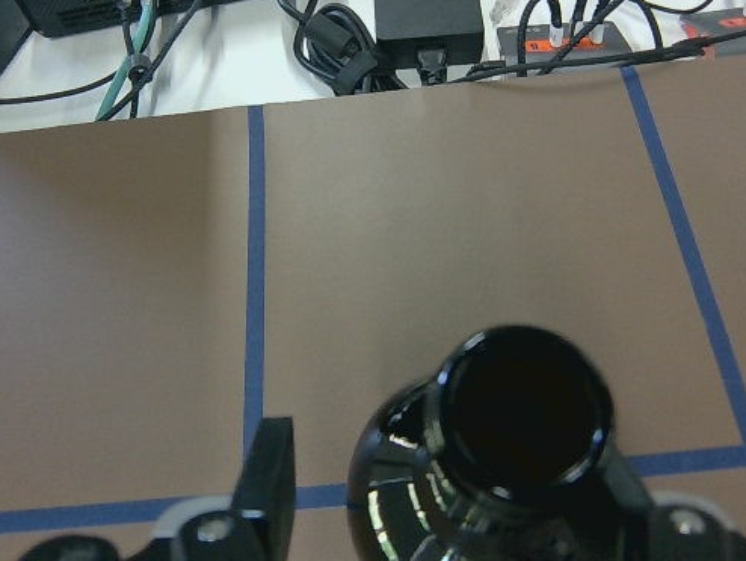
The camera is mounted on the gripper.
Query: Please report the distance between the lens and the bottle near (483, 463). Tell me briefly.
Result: Looks like 11.1 centimeters.
